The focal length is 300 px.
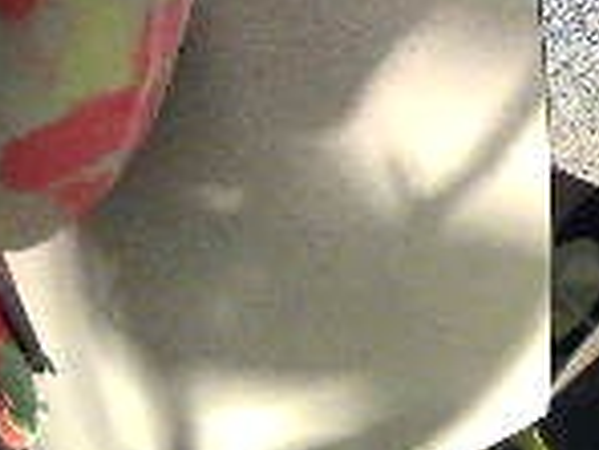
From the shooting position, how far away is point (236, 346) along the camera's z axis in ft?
0.43

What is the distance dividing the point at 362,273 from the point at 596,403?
3.033ft

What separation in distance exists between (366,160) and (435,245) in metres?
0.04

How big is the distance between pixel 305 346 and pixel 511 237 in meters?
0.10

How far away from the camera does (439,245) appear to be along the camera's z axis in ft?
0.35

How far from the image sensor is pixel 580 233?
3.000 feet

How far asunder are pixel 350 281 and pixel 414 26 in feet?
0.30

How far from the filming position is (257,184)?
0.10 m

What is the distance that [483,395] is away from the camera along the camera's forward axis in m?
0.15

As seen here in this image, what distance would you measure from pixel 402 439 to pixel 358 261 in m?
0.14

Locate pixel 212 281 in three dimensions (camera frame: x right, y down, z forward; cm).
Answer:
(-3.2, 2.0, 11.8)

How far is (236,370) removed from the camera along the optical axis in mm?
138

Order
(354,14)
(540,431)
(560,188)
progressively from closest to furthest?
(354,14) → (540,431) → (560,188)

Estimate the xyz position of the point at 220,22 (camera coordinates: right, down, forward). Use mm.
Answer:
(-29, -55, 83)

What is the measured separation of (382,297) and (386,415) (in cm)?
8.3

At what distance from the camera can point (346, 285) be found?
11.6cm

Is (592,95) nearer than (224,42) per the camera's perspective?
No

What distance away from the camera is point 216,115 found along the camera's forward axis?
3.70 inches

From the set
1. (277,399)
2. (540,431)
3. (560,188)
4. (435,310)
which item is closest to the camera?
(435,310)

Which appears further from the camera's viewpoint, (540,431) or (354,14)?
(540,431)

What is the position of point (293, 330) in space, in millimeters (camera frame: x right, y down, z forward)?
(-5, 41, 126)

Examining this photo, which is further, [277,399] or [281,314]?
[277,399]

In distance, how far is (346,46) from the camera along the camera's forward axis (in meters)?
0.08
